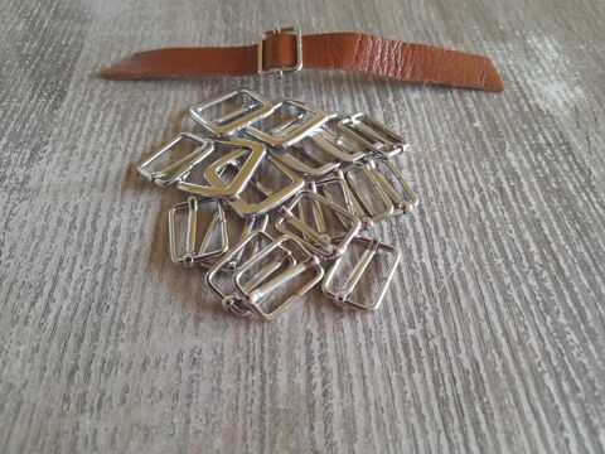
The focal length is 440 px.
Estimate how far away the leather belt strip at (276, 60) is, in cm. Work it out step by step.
Endpoints: (102, 70), (502, 82)
Real span: about 22.6 cm
Span in the image = sqrt((502 - 102)^2 + (82 - 70)^2) = 400 px
Distance from the camera = focal length * real span / span in the image = 440 * 22.6 / 400 = 24.9 cm
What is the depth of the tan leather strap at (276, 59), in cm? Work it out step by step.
Endpoints: (102, 69), (502, 84)
Real span: about 22.6 cm
Span in the image = sqrt((502 - 102)^2 + (84 - 69)^2) = 400 px
Distance from the camera = focal length * real span / span in the image = 440 * 22.6 / 400 = 24.9 cm
